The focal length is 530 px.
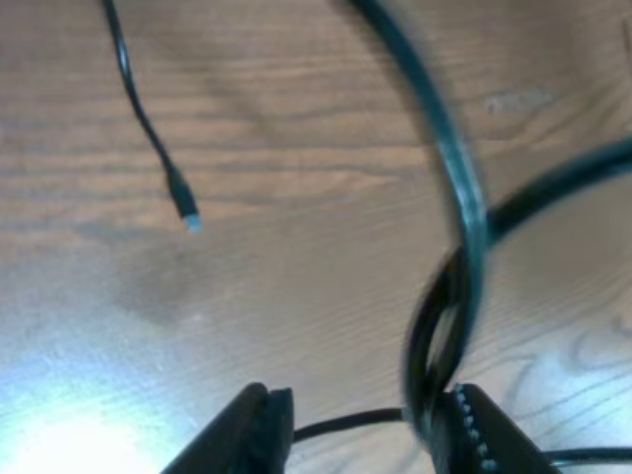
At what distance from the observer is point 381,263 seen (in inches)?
14.66

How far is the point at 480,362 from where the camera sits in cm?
42.2

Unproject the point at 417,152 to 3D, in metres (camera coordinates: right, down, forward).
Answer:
(0.075, -0.062, 0.385)

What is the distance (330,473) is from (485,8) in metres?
0.369

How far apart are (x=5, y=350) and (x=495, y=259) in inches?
13.30

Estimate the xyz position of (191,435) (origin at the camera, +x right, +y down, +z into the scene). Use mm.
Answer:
(-70, 114, 313)

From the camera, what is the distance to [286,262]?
1.108 feet

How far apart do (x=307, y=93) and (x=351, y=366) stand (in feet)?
0.603

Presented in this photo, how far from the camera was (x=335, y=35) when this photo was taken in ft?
1.147

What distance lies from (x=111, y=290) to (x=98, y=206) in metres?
0.044

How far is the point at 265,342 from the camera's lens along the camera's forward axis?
13.11 inches

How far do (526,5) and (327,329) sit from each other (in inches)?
12.72

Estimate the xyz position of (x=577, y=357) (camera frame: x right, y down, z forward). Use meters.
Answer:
(0.247, 0.114, 0.482)

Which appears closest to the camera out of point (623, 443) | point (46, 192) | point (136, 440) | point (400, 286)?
point (46, 192)

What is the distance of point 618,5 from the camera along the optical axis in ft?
1.645

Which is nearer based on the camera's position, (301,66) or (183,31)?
(183,31)

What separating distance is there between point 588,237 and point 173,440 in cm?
40.1

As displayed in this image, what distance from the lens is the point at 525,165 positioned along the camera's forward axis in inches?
17.33

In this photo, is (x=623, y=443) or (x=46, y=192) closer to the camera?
(x=46, y=192)

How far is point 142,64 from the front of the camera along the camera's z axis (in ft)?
0.963

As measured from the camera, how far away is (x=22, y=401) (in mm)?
273

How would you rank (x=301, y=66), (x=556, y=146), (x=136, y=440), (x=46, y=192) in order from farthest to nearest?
(x=556, y=146), (x=301, y=66), (x=136, y=440), (x=46, y=192)

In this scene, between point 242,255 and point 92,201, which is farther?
point 242,255
